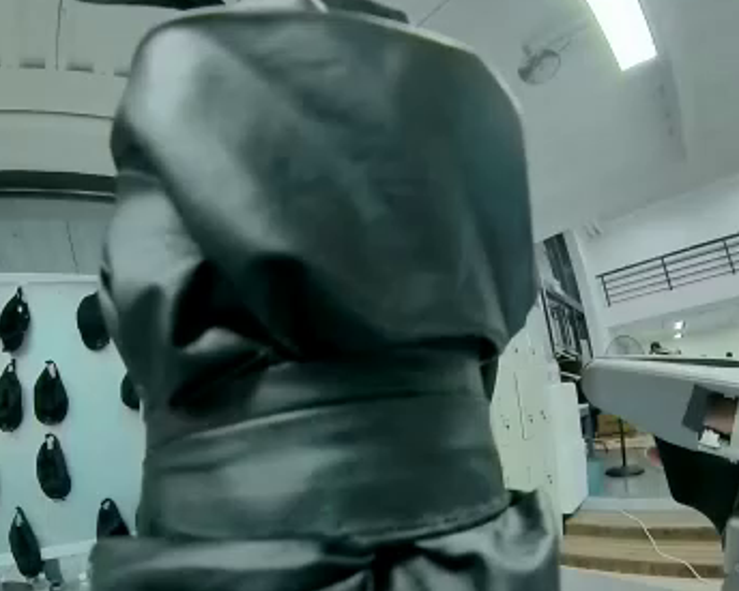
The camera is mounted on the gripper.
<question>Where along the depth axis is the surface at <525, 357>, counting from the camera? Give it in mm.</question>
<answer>1998 millimeters</answer>
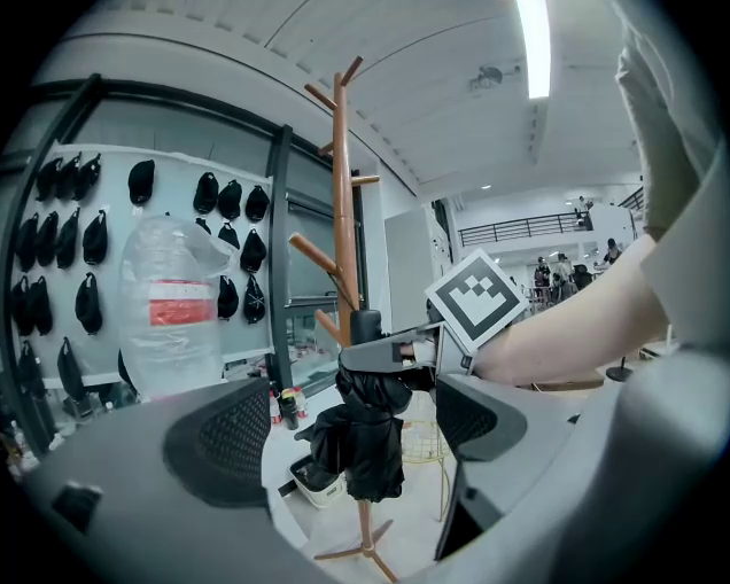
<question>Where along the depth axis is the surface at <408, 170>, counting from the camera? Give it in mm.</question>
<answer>2169 millimeters</answer>
